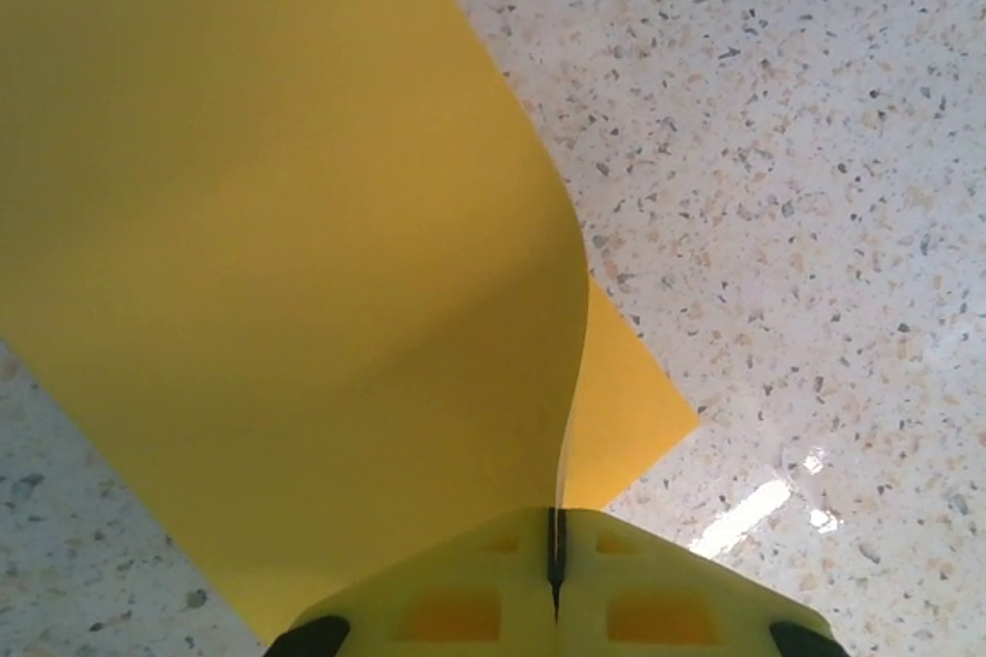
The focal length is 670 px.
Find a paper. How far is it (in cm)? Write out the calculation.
Position in the image: (295, 268)
Endpoints: (23, 356), (505, 86)
Apparent span = √((505 - 23)² + (356 - 86)²) = 552 px
Real span ≈ 10.7 cm
Depth = focal length × real span / apparent span = 670 × 10.7 / 552 = 13.0 cm
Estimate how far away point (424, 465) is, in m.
0.13
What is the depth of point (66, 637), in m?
0.12
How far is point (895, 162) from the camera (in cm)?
16.0
